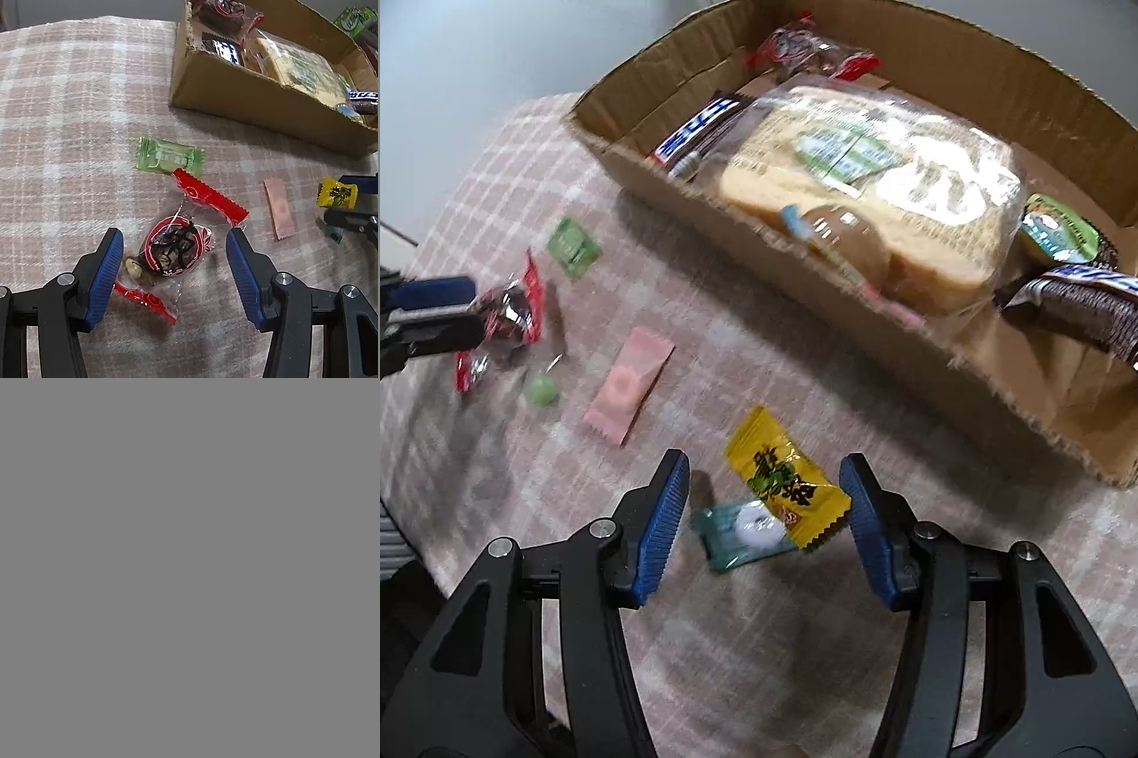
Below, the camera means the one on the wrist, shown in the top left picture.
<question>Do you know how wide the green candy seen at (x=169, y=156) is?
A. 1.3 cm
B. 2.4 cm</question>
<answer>B</answer>
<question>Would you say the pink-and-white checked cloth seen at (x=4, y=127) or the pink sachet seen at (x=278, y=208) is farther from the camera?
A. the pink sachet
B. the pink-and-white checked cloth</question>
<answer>A</answer>
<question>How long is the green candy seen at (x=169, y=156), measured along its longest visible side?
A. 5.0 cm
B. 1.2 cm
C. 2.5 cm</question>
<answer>A</answer>
